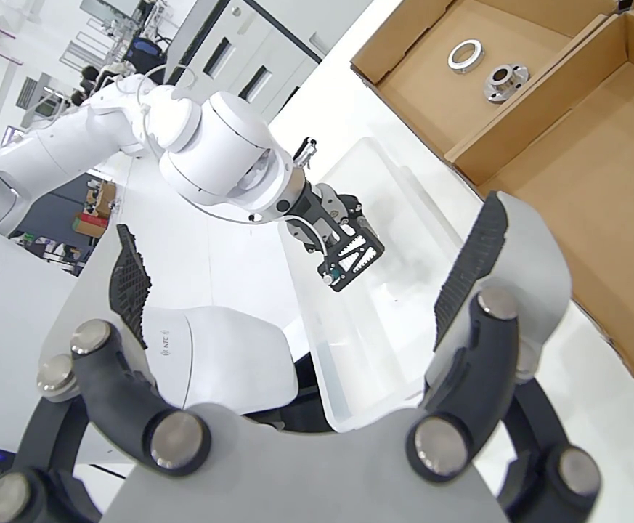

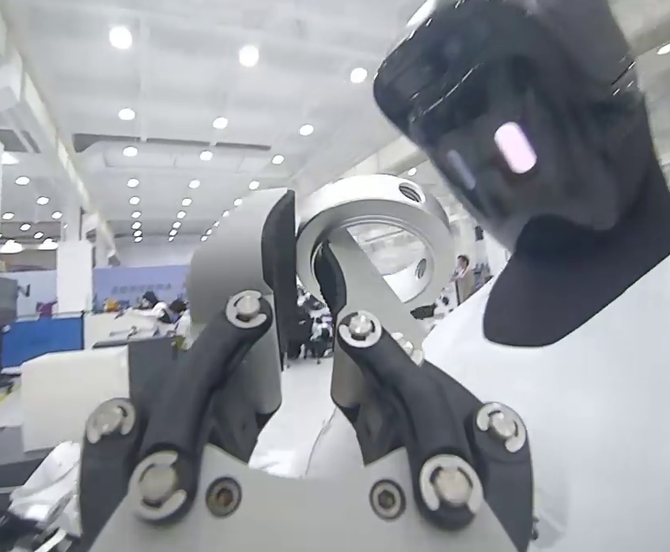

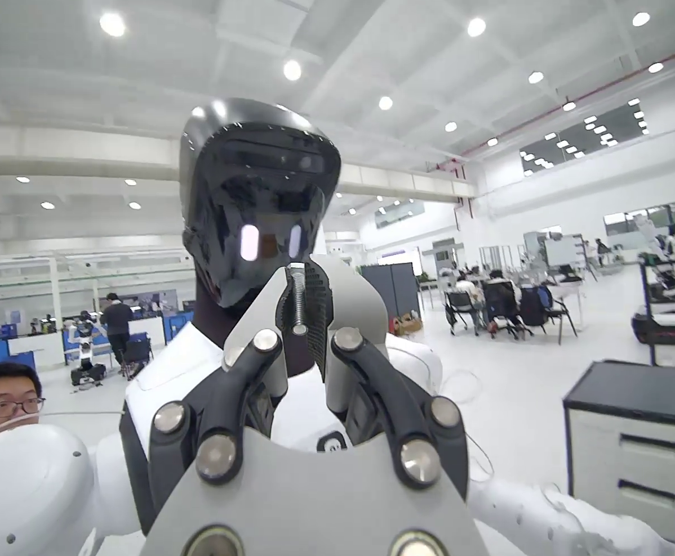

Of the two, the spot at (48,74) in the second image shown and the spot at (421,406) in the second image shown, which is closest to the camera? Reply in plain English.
It's the spot at (421,406) in the second image shown.
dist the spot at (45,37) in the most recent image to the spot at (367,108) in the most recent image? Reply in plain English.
It comes to 442.5 centimeters.
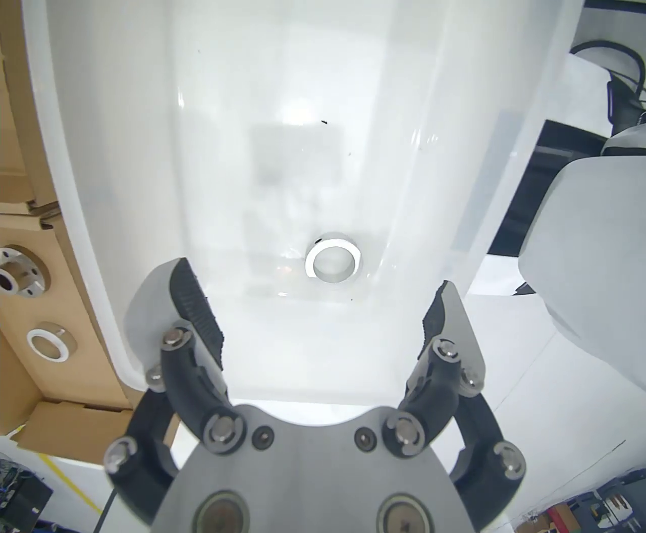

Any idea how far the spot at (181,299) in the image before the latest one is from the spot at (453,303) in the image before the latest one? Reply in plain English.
Estimated: 579.6 centimeters.
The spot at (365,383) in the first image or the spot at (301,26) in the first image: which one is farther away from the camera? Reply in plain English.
That's the spot at (301,26) in the first image.
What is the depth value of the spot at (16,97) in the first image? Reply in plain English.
Roughly 473.6 centimeters.
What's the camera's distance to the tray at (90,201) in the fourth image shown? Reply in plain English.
Looks like 16.1 centimeters.
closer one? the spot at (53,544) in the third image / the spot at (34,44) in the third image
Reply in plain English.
The spot at (53,544) in the third image is the nearer one.
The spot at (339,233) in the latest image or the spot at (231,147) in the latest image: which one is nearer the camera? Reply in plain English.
The spot at (231,147) in the latest image.
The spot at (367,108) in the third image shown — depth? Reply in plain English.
The camera is 476.9 centimeters from the spot at (367,108) in the third image shown.
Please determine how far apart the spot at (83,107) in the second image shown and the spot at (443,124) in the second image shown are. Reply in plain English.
I'd say 704.5 centimeters.
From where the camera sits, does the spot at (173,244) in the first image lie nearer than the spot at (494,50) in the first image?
No
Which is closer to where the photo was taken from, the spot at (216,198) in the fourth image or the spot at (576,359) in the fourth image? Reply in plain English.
Going with the spot at (216,198) in the fourth image.
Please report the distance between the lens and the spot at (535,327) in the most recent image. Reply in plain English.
It's about 124.6 centimeters away.
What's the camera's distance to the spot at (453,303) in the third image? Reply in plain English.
About 433.0 centimeters.
